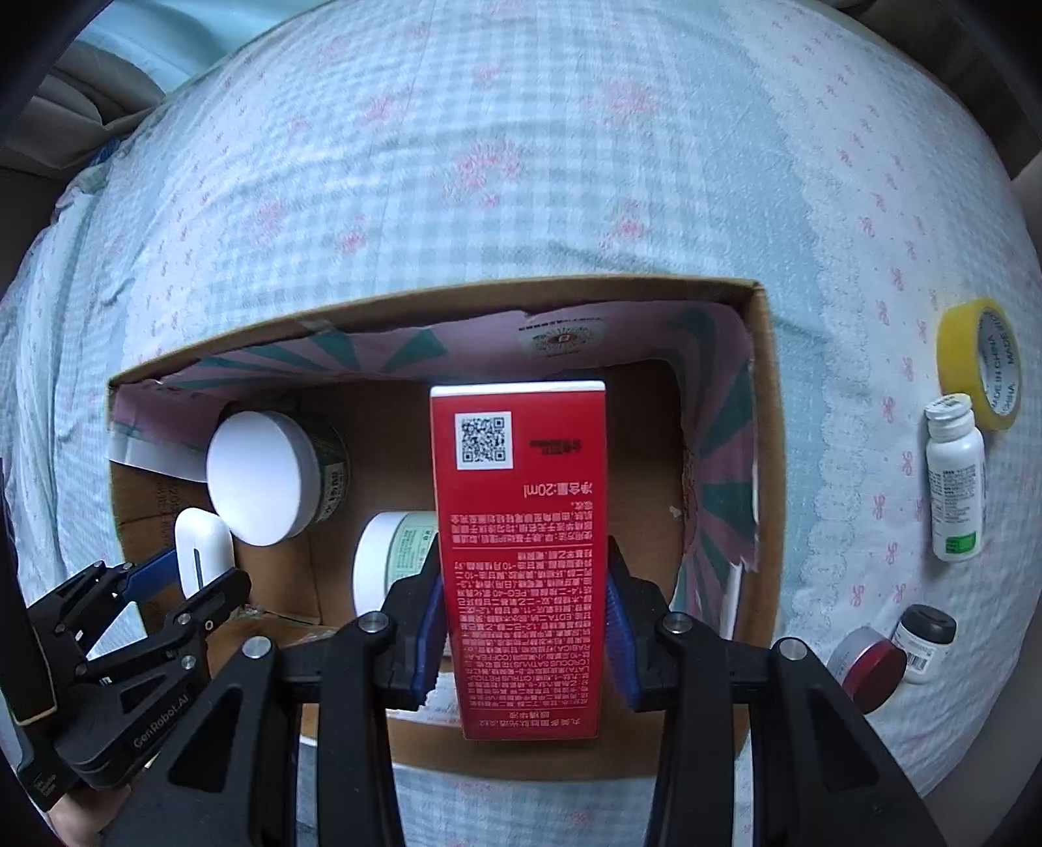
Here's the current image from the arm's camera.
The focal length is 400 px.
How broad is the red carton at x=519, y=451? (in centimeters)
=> About 3.6 centimeters, judging by the image.
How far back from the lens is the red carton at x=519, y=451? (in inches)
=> It's roughly 3.2 inches from the lens.
